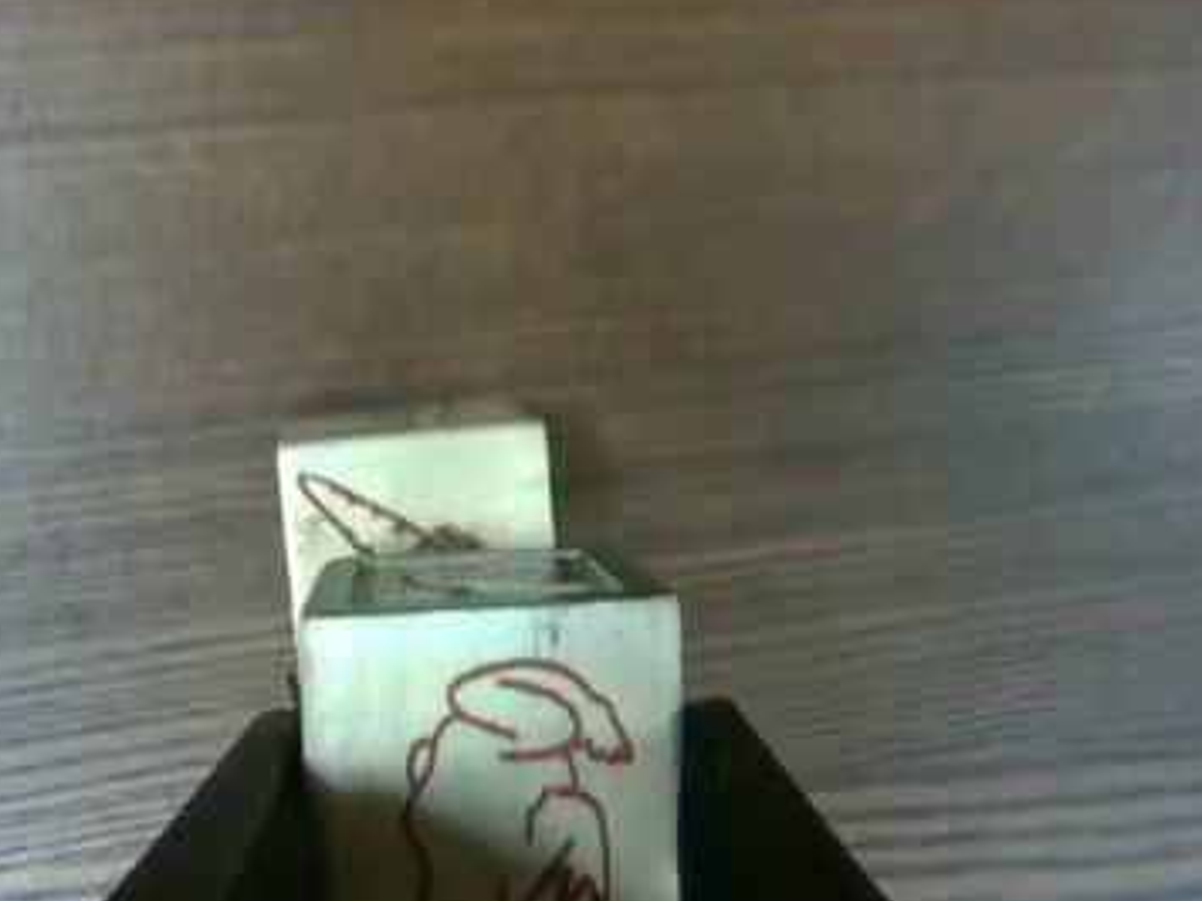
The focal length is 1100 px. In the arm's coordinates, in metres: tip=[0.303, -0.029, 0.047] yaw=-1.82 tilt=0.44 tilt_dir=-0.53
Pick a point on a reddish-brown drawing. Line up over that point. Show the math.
Reddish-brown drawing: at (526, 726)
Spot straight below the gripper: (504, 765)
Offset right in the image ~ 0.000 m
Offset up in the image ~ 0.008 m
Image right, in the arm's axes = (cos(yaw), sin(yaw)) = (cos(-1.82), sin(-1.82)) = (-0.247, -0.969)
Image up, in the arm's axes = (-sin(yaw), cos(yaw)) = (0.969, -0.247)
Move = offset right * image right + offset up * image up = 0.000 * (-0.247, -0.969) + 0.008 * (0.969, -0.247) = (0.008, -0.002) m
New position = tip + move = (0.303, -0.029) + (0.008, -0.002) = (0.311, -0.031) m
Length of the move = sqrt(0.008**2 + (-0.002)**2) = 0.008 m
Already lined up (within 0.02 m)? 0.008 < 0.02, so yes
